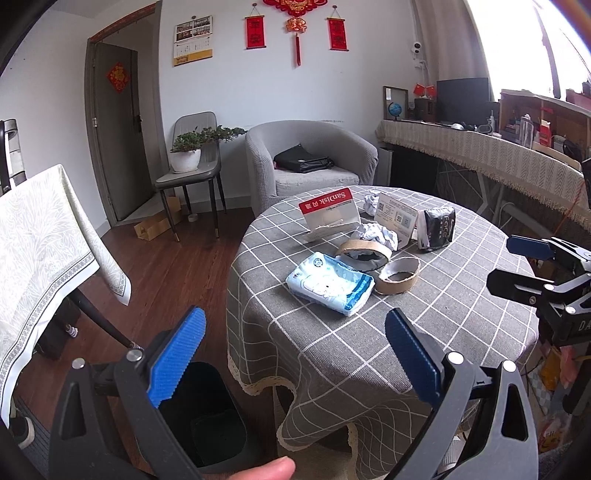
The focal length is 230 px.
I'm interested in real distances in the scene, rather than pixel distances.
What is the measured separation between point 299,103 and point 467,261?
5.300 ft

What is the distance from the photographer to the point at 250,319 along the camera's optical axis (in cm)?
21.7

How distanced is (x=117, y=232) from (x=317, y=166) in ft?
6.023

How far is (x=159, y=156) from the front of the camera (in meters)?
2.269

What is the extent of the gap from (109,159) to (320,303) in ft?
8.266

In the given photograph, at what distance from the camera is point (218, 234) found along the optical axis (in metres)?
1.435

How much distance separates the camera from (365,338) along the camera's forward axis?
172 millimetres

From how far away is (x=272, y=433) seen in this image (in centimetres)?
46.1

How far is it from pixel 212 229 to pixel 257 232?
4.272 ft

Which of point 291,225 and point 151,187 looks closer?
point 291,225

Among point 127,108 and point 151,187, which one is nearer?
point 127,108

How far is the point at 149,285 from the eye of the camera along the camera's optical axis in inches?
39.81

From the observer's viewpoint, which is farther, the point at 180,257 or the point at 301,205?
the point at 180,257

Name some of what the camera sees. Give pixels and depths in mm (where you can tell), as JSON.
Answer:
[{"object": "long cluttered counter", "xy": [499, 148]}, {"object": "grey armchair", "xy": [317, 179], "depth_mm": 1157}, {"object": "potted plant", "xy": [188, 151], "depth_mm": 1217}, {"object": "black bin", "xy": [207, 414], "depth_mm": 479}, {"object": "red SanDisk card", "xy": [331, 212], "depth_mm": 308}, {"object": "light blue tissue pack", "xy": [331, 283], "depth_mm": 215}]

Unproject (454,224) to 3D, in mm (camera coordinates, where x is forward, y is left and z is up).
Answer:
(270, -234, 30)

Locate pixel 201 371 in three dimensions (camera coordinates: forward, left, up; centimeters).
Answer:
(39.7, 19.5, -26.7)

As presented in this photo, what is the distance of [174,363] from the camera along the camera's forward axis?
72 mm

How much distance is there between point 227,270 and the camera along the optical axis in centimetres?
111.8
